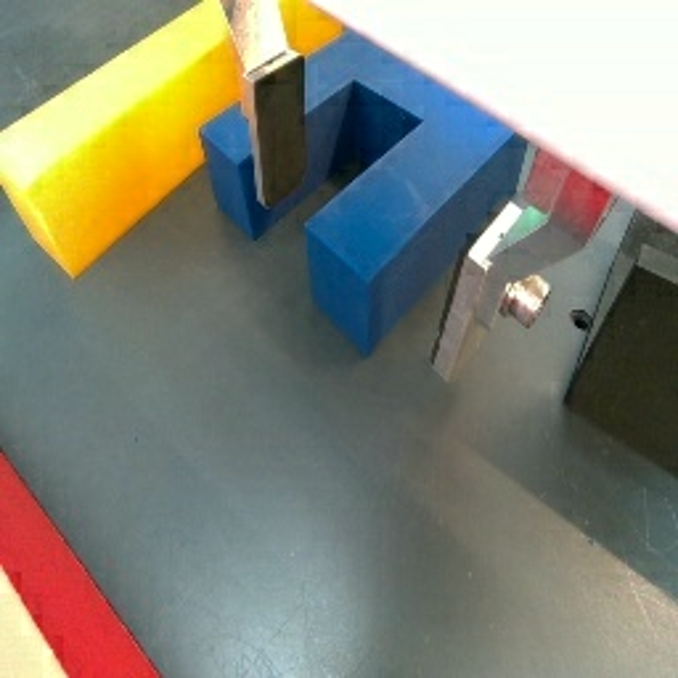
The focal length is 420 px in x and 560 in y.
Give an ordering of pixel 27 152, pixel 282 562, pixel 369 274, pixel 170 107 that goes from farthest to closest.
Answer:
pixel 170 107 > pixel 27 152 > pixel 369 274 > pixel 282 562

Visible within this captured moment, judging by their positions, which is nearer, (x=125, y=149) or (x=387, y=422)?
(x=387, y=422)

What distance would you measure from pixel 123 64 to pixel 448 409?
186 millimetres

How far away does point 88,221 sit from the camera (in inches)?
6.97

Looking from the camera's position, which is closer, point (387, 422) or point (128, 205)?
point (387, 422)

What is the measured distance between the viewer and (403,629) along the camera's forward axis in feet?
0.360

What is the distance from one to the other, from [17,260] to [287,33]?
0.163 meters

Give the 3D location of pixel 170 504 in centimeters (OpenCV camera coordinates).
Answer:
(-5.0, 3.8, 13.0)

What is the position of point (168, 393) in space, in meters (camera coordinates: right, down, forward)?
(-0.059, 0.014, 0.150)

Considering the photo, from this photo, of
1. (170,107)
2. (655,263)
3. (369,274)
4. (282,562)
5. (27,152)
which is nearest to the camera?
(655,263)

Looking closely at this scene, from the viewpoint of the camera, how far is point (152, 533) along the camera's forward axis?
126mm

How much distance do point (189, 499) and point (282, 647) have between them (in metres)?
0.045

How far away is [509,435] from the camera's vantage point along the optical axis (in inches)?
5.27

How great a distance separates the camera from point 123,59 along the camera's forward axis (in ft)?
0.639

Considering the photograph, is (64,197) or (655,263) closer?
(655,263)

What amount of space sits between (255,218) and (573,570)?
148 mm

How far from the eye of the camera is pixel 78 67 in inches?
9.34

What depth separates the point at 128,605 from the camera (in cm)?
11.7

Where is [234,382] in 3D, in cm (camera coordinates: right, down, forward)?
(-3.5, 1.1, 15.0)

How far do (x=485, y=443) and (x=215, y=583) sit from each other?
88 mm

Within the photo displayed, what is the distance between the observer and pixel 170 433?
0.465 ft

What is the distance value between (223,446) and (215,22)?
6.50 inches

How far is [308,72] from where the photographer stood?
0.705 feet
